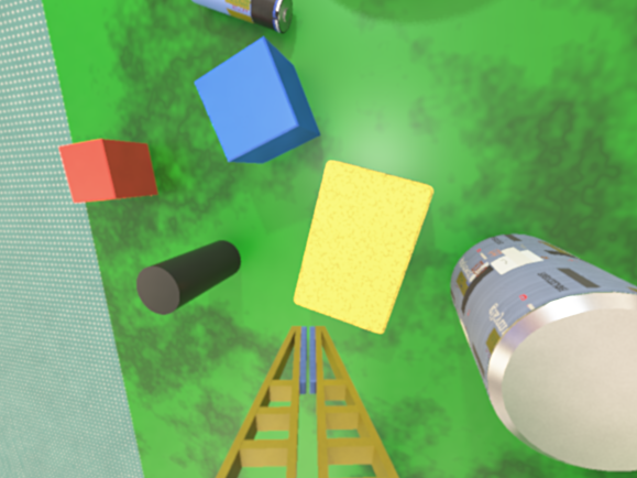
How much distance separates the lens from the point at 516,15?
176 mm

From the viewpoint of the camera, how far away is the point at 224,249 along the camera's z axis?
0.247 metres

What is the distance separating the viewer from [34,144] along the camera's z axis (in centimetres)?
136.1

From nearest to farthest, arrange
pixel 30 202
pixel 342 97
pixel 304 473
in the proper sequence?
pixel 342 97
pixel 304 473
pixel 30 202

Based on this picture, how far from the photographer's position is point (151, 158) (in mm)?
264

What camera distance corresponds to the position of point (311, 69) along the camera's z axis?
21.3 cm

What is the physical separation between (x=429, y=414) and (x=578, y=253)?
0.540ft

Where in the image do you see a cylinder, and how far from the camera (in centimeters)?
[186, 276], 19.8 centimeters

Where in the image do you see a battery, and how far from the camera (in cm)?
(244, 1), 19.6 cm

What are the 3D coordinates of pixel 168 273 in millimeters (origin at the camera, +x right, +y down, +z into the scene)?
(-94, 22, 188)

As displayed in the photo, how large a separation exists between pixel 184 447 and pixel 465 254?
0.361 m

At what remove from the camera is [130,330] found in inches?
12.46

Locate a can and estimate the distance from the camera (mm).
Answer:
(569, 354), 105 mm

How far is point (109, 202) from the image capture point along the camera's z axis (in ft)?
0.940

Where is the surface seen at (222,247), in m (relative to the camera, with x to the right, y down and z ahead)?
(-0.079, 0.007, 0.247)

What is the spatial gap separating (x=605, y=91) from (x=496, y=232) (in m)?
0.097

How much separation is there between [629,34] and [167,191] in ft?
1.075

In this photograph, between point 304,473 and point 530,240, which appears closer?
point 530,240

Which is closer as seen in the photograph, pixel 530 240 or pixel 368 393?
pixel 530 240

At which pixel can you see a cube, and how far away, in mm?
(257, 105), 177 mm

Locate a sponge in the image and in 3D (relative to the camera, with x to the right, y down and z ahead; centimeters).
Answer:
(361,243), at (2.7, 0.3, 19.2)

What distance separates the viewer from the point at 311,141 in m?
0.224
